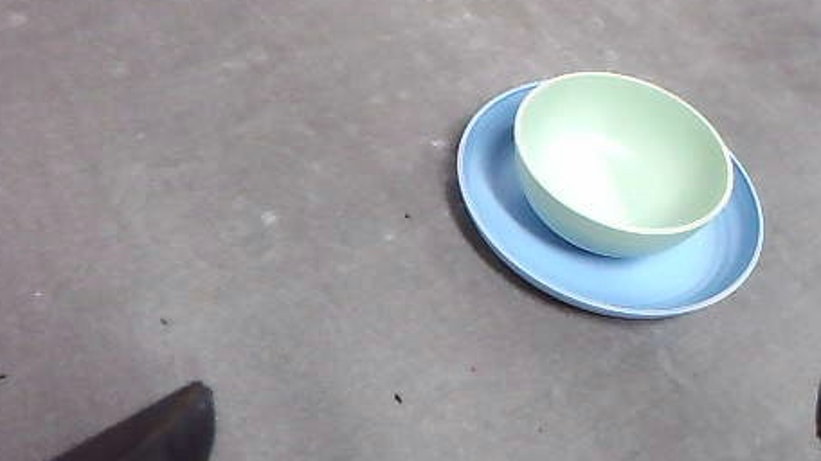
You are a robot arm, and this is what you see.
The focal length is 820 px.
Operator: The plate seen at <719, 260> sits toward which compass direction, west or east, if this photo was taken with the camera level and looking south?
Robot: west
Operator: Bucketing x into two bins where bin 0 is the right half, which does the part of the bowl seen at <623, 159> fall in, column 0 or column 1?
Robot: column 0
